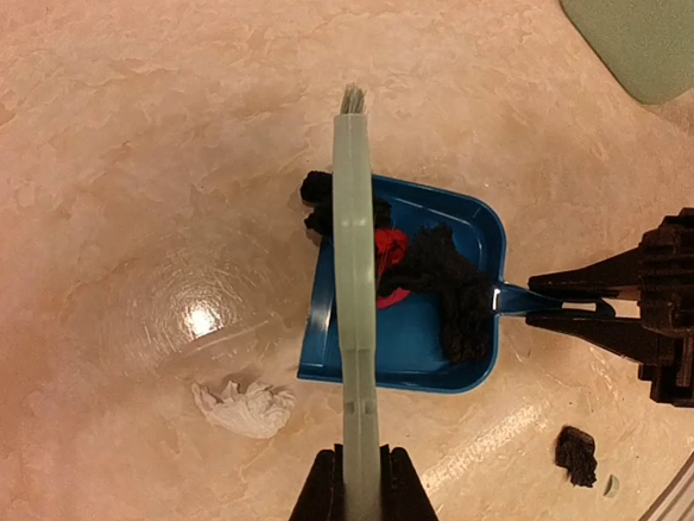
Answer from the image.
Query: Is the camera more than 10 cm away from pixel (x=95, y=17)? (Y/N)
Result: Y
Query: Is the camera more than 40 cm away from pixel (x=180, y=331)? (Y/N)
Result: N
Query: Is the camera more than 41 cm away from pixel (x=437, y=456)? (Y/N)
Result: N
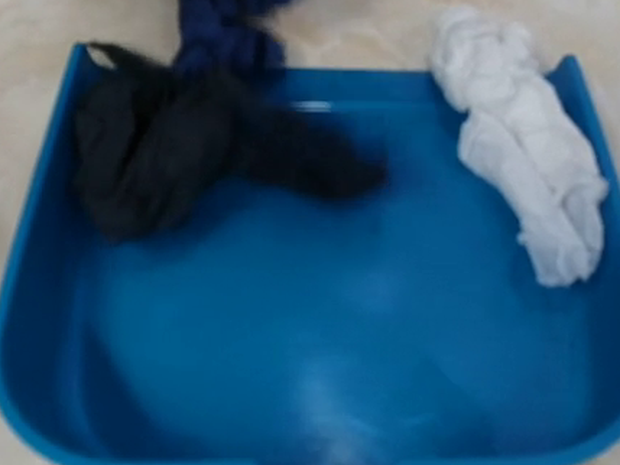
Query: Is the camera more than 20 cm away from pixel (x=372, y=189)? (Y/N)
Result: N
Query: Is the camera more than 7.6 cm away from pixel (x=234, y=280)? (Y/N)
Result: Y
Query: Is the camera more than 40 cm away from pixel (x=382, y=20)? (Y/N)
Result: N
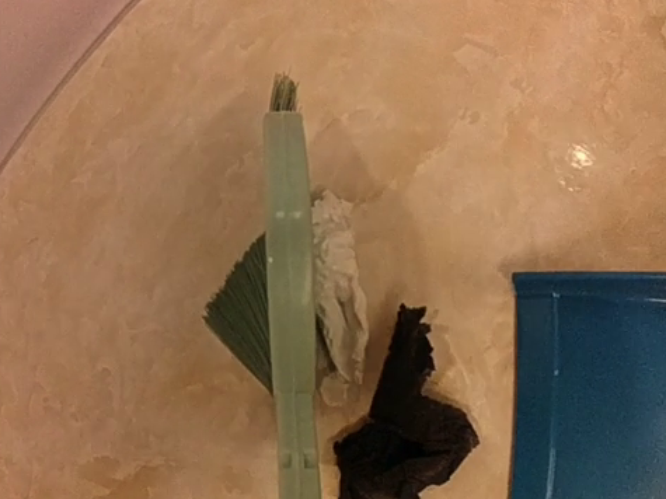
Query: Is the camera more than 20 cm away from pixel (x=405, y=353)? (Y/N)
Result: N
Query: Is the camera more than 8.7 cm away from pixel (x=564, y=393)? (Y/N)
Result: Y
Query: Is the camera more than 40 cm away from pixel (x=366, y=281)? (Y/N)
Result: N
